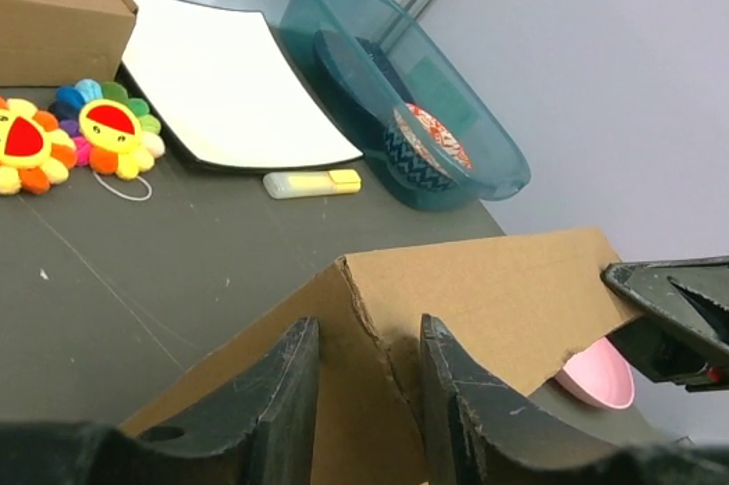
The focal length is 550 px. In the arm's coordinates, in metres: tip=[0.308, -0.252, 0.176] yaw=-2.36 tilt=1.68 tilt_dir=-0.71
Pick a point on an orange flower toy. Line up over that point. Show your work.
Orange flower toy: at (10, 145)
Where the gripper would land: (368, 330)
Gap right in the image ≈ -0.136 m
Gap up in the image ≈ 0.164 m
Image right, in the arm's axes = (cos(yaw), sin(yaw)) = (cos(-2.36), sin(-2.36)) = (-0.710, -0.704)
Image up, in the arm's axes = (-sin(yaw), cos(yaw)) = (0.704, -0.710)
Move = gap right · image right + gap up · image up = -0.136 · (-0.710, -0.704) + 0.164 · (0.704, -0.710) = (0.212, -0.021) m
New position = tip + move = (0.308, -0.252) + (0.212, -0.021) = (0.520, -0.273) m
Distance to move = √(0.212² + (-0.021)²) = 0.213 m
Lined up to begin with (within 0.02 m)? 0.213 ≥ 0.02, so no
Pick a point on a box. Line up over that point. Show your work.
Box: at (18, 6)
Where the gripper would land: (368, 330)
Gap right in the image ≈ -0.172 m
Gap up in the image ≈ 0.228 m
Image right, in the arm's axes = (cos(yaw), sin(yaw)) = (cos(-2.36), sin(-2.36)) = (-0.710, -0.704)
Image up, in the arm's axes = (-sin(yaw), cos(yaw)) = (0.704, -0.710)
Move = gap right · image right + gap up · image up = -0.172 · (-0.710, -0.704) + 0.228 · (0.704, -0.710) = (0.283, -0.041) m
New position = tip + move = (0.308, -0.252) + (0.283, -0.041) = (0.591, -0.293) m
Distance to move = √(0.283² + (-0.041)²) = 0.286 m
Lined up to begin with (within 0.02 m)? 0.286 ≥ 0.02, so no
